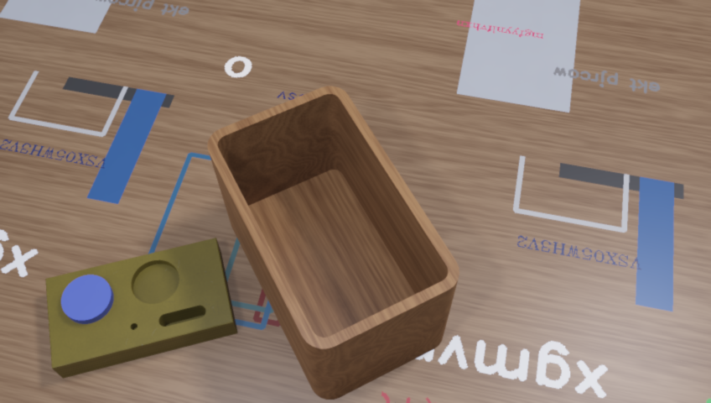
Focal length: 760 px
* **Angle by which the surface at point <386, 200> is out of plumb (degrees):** 0
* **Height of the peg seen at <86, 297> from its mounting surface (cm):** 0.6
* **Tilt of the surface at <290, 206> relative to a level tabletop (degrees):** 0
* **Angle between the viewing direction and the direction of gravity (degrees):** 30
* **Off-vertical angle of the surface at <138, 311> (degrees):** 90
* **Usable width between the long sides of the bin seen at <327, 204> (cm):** 8.0
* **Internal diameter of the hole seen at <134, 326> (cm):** 0.4
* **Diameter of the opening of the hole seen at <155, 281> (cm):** 3.1
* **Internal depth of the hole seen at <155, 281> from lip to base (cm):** 0.6
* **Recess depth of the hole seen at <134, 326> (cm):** 0.7
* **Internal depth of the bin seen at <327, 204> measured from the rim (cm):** 8.6
